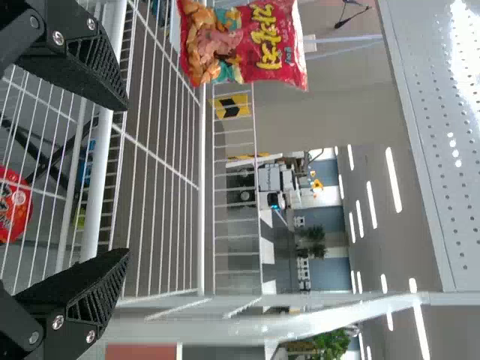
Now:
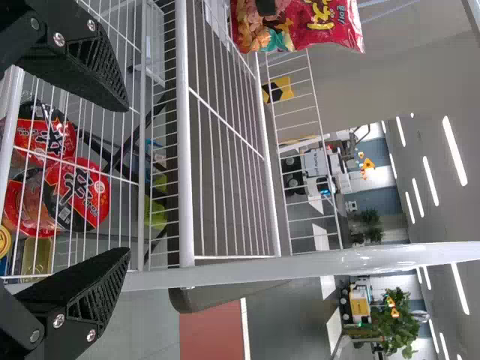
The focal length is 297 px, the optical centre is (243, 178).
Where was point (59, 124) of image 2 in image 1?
out of view
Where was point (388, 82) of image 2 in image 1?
[338, 113]
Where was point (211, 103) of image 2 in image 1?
[141, 136]
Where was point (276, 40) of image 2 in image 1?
[226, 72]
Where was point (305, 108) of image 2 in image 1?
[260, 127]
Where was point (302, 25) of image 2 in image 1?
[251, 63]
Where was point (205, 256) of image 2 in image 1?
hidden
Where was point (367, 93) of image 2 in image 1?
[319, 120]
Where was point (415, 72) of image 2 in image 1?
[363, 108]
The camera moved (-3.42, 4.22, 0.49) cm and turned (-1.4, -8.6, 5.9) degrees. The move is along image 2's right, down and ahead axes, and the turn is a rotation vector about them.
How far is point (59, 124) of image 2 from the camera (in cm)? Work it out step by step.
Match in image 1: out of view, so can't triangulate
Estimated depth: about 64.1 cm
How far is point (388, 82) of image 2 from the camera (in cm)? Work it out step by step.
Match in image 1: (338, 113)
Lens distortion: small
Without the rotation = (338, 113) rotated by (1.4, 8.6, -5.9) degrees = (382, 89)
Disparity in y = 89 - 82 = 7 px, too small to triangulate
Estimated depth: about 169.8 cm
